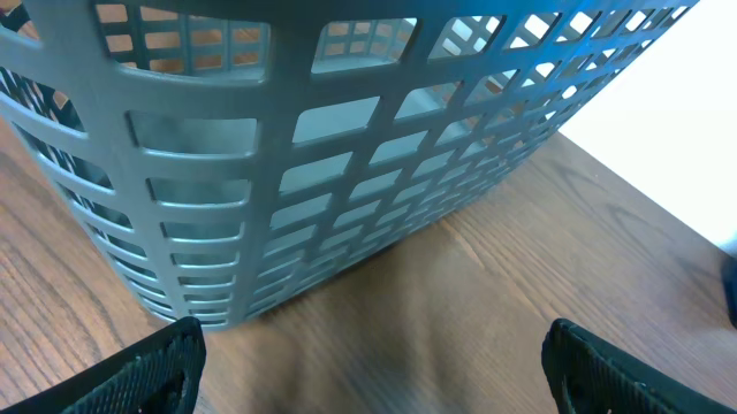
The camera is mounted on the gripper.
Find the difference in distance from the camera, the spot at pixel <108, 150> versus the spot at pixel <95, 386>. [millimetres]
21 millimeters
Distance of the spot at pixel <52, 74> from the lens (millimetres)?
65 millimeters
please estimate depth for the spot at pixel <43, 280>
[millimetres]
240 millimeters
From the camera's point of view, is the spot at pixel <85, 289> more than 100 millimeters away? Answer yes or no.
Yes
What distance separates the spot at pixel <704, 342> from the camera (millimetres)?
403 millimeters
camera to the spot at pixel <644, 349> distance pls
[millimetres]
368 millimeters
